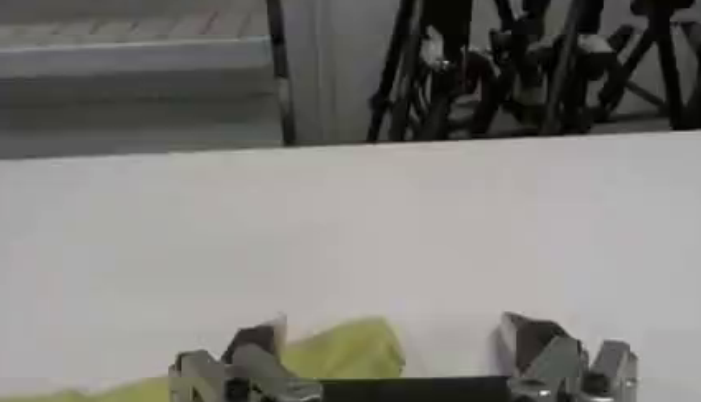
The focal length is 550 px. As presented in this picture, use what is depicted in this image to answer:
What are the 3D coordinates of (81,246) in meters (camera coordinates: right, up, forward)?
(-0.141, -0.024, 0.295)

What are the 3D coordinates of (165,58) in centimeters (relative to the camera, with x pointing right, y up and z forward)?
(-25.4, 19.7, 77.8)

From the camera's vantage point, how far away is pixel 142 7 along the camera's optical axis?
965 millimetres

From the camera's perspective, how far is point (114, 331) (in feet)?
0.79

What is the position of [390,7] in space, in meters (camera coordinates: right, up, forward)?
(0.089, 0.428, 1.215)

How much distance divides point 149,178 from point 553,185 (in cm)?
24.8

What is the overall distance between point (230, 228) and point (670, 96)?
3.293ft

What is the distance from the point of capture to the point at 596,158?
341 millimetres

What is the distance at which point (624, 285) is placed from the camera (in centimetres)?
24.4

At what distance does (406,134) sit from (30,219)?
0.68 m

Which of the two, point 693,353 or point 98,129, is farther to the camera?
point 98,129

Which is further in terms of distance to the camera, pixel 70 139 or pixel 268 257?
pixel 70 139

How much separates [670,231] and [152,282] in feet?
0.87

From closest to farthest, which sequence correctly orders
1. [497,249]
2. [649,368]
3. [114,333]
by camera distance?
[649,368], [114,333], [497,249]

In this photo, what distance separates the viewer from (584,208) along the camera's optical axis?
297mm

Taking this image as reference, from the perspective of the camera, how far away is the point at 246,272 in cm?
26.8

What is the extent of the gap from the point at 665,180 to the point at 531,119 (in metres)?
0.69

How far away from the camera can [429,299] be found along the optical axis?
0.25 meters

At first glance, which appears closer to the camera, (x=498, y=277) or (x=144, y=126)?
(x=498, y=277)

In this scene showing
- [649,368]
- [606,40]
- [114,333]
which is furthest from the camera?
[606,40]

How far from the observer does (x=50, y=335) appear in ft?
0.79

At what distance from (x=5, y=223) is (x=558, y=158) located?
0.33 m

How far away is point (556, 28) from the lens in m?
0.91
